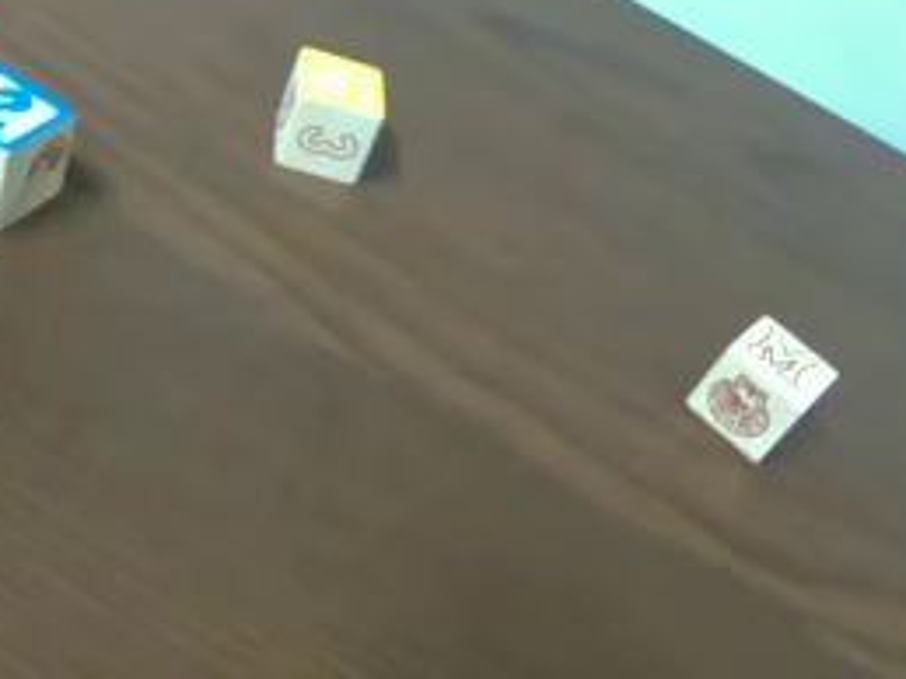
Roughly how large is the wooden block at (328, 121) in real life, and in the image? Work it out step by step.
True size ≈ 4.0 cm
Endpoints: (311, 174), (348, 62)
Size in the image = √((348 - 311)² + (174 - 62)²) = 118 px
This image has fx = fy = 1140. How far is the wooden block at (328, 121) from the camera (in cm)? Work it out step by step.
Depth = focal length × true size / size in the image = 1140 × 4.0 / 118 = 38.6 cm
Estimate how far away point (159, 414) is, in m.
0.295
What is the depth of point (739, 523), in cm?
34.5
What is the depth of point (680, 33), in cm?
58.8
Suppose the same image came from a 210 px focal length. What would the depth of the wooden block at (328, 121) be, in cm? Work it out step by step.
Depth = focal length × true size / size in the image = 210 × 4.0 / 118 = 7.1 cm
